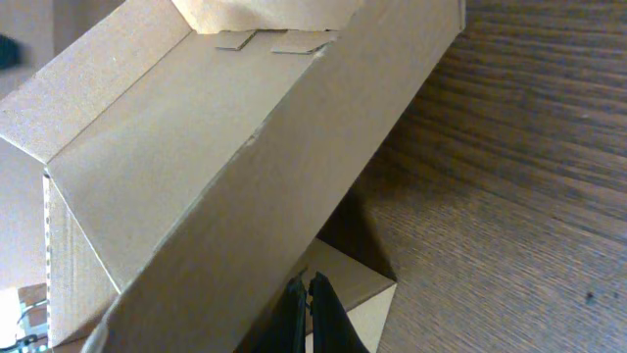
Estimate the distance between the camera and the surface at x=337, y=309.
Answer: Estimated at 7.0 centimetres.
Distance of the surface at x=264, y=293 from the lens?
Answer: I'd estimate 7.8 centimetres.
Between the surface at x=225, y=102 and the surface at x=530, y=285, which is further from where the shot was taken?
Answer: The surface at x=225, y=102 is more distant.
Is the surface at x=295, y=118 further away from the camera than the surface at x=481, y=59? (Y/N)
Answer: N
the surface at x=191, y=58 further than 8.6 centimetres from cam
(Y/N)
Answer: Y
